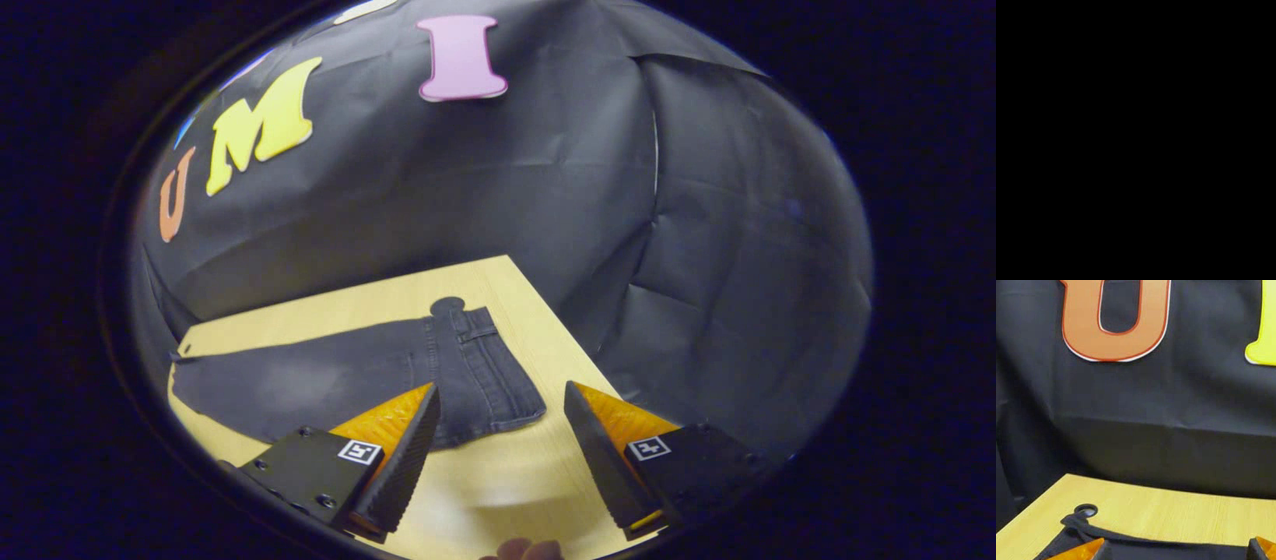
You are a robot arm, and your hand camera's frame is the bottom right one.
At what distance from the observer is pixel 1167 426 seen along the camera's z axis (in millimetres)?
610

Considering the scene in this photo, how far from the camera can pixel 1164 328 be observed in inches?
22.34

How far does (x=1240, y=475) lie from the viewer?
589 millimetres

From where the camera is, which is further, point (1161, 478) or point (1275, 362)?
point (1161, 478)

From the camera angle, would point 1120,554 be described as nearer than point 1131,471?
Yes

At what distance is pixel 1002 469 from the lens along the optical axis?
81.3 centimetres

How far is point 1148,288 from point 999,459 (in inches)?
27.48

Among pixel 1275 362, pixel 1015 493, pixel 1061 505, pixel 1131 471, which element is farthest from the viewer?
pixel 1015 493

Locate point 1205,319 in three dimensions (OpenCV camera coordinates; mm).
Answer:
(136, -240, 534)

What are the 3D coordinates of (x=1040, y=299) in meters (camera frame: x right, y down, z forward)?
(-0.275, -0.369, 0.667)

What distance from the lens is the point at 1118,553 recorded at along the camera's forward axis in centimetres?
42.3

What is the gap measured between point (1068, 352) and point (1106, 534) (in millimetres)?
482

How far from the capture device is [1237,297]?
1.643 ft

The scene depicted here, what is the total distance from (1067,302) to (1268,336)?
487 mm

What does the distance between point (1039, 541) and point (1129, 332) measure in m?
0.52

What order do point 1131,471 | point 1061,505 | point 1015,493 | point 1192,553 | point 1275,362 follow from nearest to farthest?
point 1192,553, point 1275,362, point 1061,505, point 1131,471, point 1015,493

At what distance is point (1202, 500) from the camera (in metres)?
0.60

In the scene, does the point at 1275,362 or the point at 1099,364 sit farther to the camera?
the point at 1099,364

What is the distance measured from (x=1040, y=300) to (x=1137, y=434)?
488mm

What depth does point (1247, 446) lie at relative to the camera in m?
0.56

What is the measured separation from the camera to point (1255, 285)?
1.573 feet

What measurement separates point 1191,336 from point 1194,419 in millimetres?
203

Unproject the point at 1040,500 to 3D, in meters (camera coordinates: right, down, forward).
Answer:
(-0.231, 0.208, 0.607)
